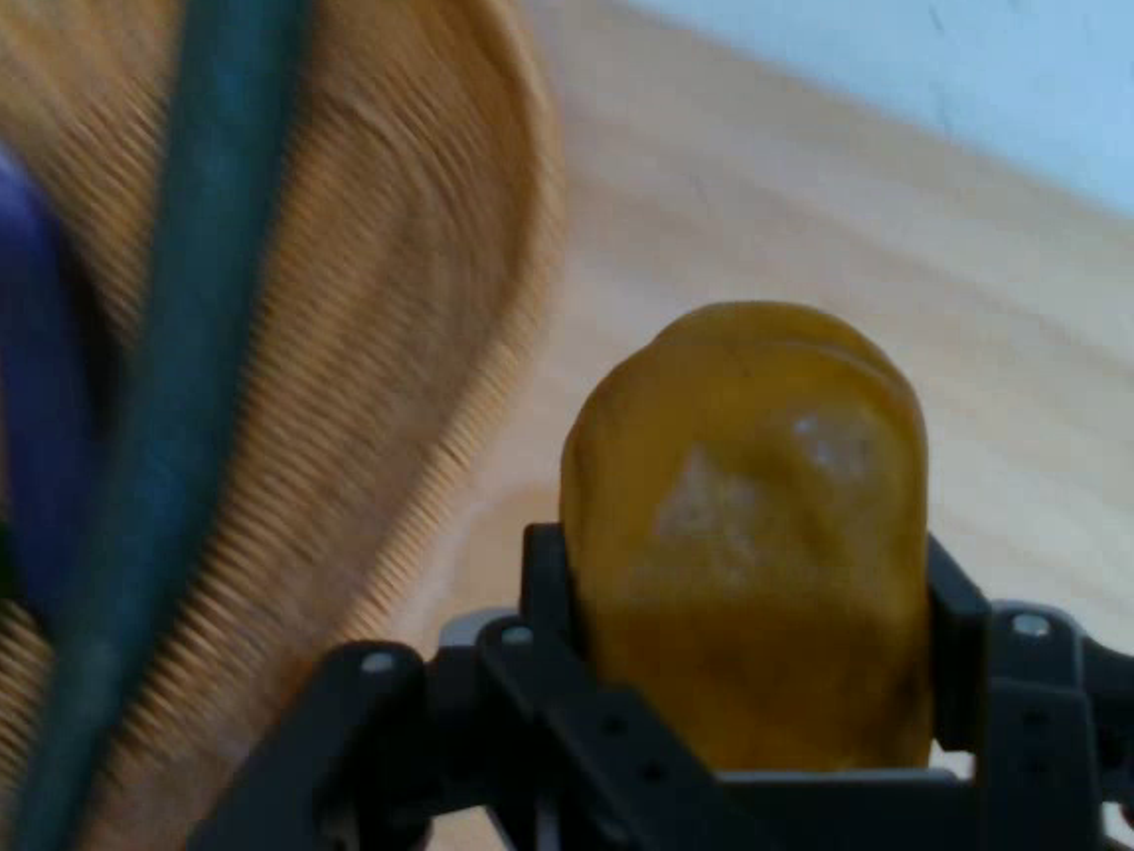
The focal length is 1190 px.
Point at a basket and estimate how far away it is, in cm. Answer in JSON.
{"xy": [24, 10], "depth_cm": 42.7}
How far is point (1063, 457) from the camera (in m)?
0.37
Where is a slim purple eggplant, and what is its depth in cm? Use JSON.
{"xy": [52, 338], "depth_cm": 39.4}
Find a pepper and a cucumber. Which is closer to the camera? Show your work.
Pepper: at (745, 494), depth: about 14.6 cm
Cucumber: at (249, 0), depth: about 33.6 cm
Depths: 14.6 < 33.6
Closer to the camera: pepper
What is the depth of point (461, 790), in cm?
13.8
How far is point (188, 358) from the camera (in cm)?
34.0
